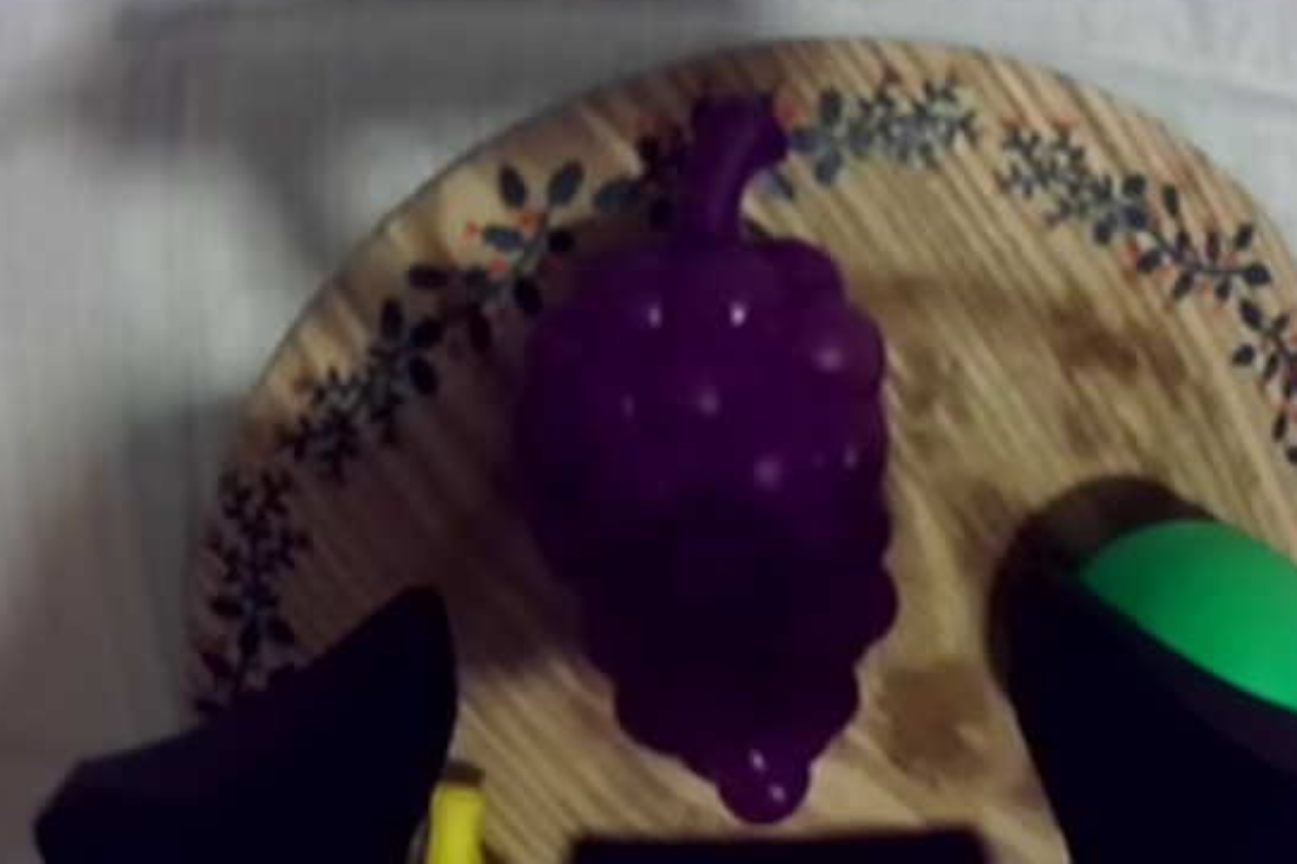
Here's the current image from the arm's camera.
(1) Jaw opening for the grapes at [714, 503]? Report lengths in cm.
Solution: 6.2
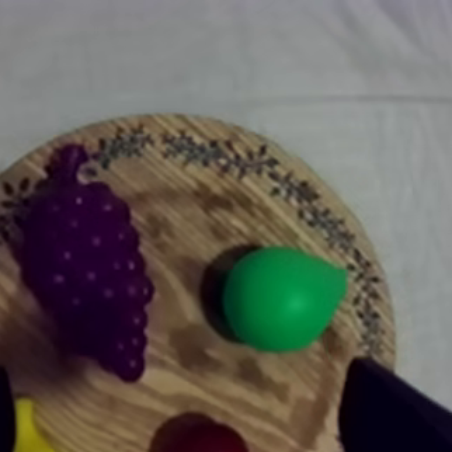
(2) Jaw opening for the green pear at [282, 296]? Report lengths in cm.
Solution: 7.0
